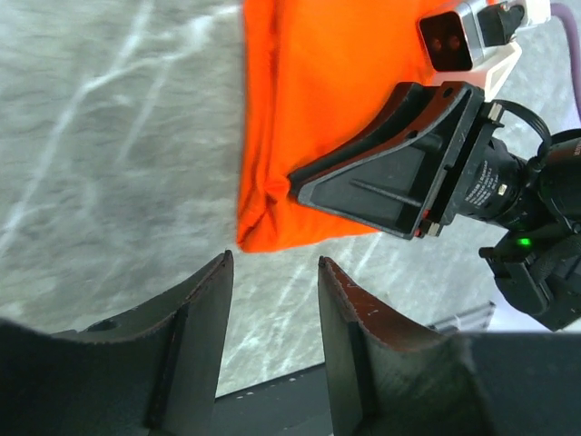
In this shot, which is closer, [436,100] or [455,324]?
[436,100]

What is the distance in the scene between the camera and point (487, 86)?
0.747ft

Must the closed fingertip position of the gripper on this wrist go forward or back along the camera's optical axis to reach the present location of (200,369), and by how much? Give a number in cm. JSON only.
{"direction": "back", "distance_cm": 5.0}

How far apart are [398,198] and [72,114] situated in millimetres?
186

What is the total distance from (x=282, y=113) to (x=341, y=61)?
2.03 inches

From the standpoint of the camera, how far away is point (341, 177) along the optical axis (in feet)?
0.718

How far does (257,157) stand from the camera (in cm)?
22.3

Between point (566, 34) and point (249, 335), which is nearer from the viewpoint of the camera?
point (249, 335)

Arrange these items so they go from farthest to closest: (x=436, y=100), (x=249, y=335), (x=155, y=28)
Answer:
(x=249, y=335)
(x=436, y=100)
(x=155, y=28)

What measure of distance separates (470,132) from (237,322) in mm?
213

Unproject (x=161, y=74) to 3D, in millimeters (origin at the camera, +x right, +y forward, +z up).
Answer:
(-66, 183, 76)

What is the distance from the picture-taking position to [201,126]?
0.207 metres

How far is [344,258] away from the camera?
34.2 centimetres

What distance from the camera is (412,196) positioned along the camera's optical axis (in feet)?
0.754

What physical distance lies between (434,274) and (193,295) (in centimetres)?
46.0

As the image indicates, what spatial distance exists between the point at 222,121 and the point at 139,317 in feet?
0.511

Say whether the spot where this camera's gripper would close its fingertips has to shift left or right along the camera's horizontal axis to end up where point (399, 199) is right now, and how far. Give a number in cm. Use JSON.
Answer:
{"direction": "right", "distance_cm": 7.7}

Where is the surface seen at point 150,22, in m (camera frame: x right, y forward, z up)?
(-0.068, 0.172, 0.097)

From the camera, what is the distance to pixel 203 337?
10.1 centimetres

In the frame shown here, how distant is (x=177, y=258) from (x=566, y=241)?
0.268 meters

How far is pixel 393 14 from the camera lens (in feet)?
0.776

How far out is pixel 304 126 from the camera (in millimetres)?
226

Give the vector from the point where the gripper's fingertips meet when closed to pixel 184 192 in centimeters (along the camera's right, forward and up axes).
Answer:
(-5.7, 6.5, 3.5)

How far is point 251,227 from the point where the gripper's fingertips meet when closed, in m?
0.092

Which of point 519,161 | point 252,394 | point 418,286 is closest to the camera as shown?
point 519,161

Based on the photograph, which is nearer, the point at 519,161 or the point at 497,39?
the point at 497,39

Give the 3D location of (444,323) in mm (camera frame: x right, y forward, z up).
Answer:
(259, 590, -173)
